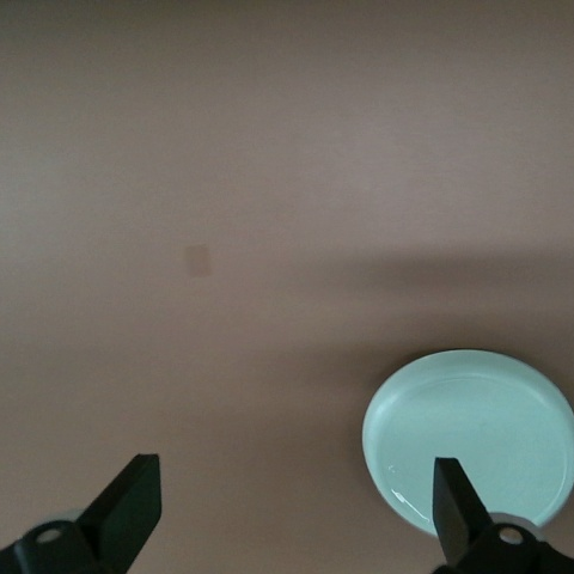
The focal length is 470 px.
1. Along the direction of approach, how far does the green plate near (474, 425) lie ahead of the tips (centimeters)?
Approximately 20.5 cm.
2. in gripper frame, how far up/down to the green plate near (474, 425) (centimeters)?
Down by 6.4 cm.
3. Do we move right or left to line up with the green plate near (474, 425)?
Right.
